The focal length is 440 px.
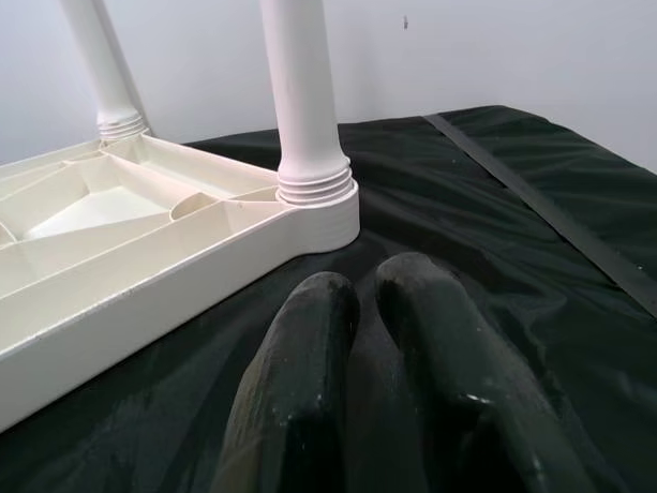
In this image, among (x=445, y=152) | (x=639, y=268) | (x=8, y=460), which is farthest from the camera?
(x=445, y=152)

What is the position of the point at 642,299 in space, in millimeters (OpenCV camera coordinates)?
(138, 23, 190)

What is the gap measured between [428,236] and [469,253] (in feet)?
0.094

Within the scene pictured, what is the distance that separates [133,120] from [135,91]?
0.031 metres

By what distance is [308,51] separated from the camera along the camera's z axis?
0.196 meters

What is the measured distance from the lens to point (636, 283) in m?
0.201

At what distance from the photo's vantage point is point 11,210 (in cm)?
31.2

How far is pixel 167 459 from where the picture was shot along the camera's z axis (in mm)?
142

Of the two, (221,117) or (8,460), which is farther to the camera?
(221,117)

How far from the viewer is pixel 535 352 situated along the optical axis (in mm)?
164

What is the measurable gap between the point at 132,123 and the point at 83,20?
0.100 metres

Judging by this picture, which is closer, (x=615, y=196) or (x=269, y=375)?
(x=269, y=375)

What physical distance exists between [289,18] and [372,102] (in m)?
0.299

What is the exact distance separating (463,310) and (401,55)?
1.460ft

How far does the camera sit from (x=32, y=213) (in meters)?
0.319

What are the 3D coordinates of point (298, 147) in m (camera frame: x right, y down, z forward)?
(-0.015, -0.049, 0.214)

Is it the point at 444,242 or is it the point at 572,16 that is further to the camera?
the point at 572,16

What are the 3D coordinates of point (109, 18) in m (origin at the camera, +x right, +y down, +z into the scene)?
(-0.213, -0.222, 0.421)

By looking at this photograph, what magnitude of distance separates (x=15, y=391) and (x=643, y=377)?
0.218 meters

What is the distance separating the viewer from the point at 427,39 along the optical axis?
449 millimetres

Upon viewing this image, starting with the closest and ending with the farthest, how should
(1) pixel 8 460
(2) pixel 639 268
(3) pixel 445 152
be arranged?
(1) pixel 8 460 < (2) pixel 639 268 < (3) pixel 445 152

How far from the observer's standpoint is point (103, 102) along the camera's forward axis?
1.473ft

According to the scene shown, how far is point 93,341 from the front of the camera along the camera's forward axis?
16.8cm
